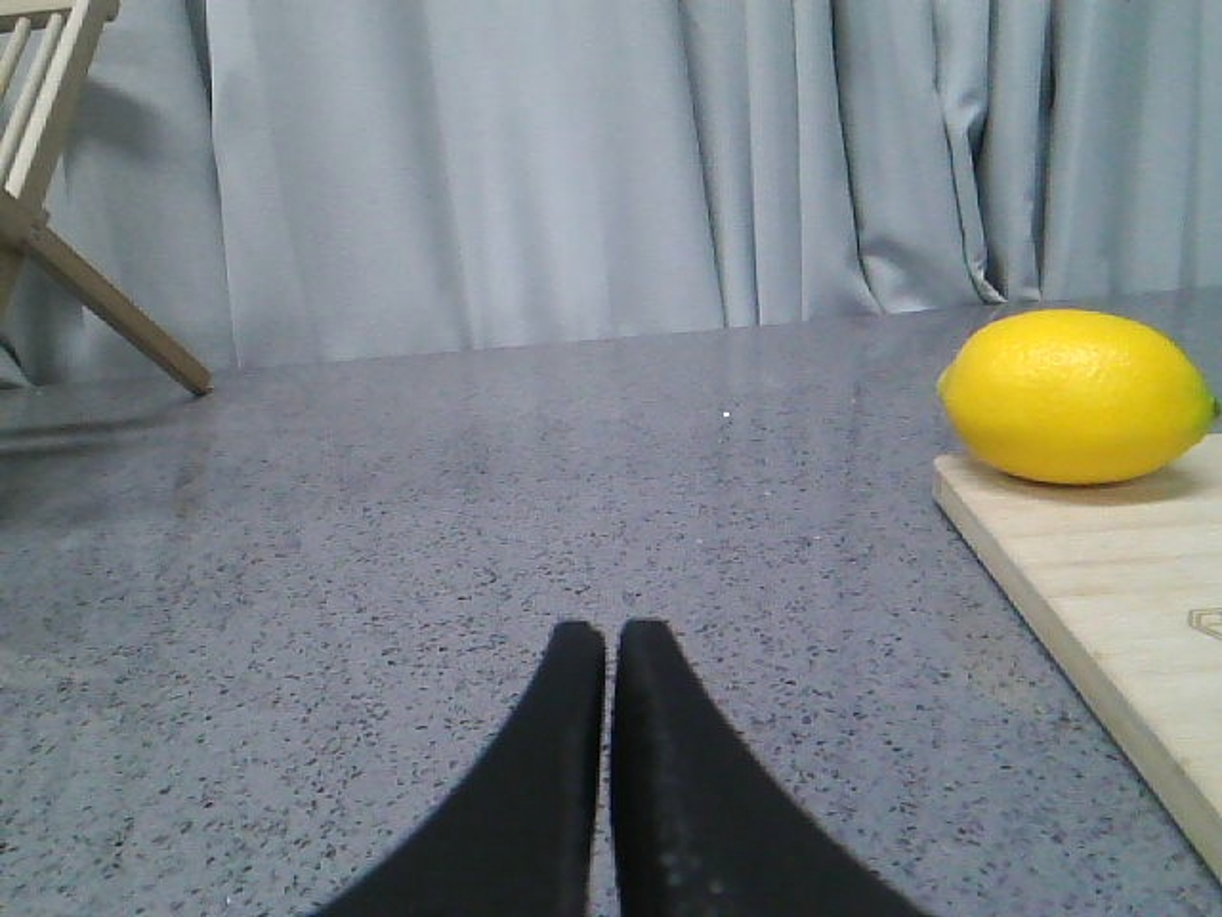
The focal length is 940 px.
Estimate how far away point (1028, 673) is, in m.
0.280
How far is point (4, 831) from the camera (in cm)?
25.7
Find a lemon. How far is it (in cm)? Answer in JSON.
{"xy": [1062, 396], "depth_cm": 32.6}
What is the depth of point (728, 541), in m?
0.378
